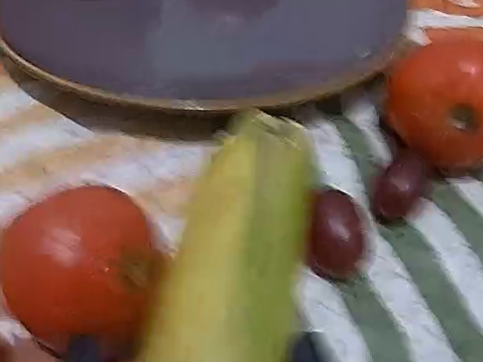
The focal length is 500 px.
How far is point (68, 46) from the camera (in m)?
0.181
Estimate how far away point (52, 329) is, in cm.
11.9
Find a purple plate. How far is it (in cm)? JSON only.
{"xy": [198, 28], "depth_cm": 19.9}
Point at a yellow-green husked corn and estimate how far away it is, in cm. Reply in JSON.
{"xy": [230, 281], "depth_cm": 10.5}
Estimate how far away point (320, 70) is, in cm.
17.5
